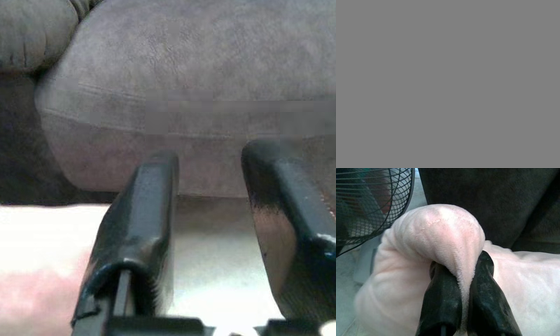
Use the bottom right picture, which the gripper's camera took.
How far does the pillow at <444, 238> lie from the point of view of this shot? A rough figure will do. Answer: Maybe 6 centimeters.
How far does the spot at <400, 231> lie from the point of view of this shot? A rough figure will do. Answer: Maybe 9 centimeters.
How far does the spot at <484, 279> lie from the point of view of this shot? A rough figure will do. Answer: Maybe 6 centimeters.
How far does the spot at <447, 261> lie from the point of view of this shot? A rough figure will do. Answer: Maybe 6 centimeters.
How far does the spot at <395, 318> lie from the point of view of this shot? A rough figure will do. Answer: Maybe 12 centimeters.
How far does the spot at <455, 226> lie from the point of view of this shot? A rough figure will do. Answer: Maybe 7 centimeters.
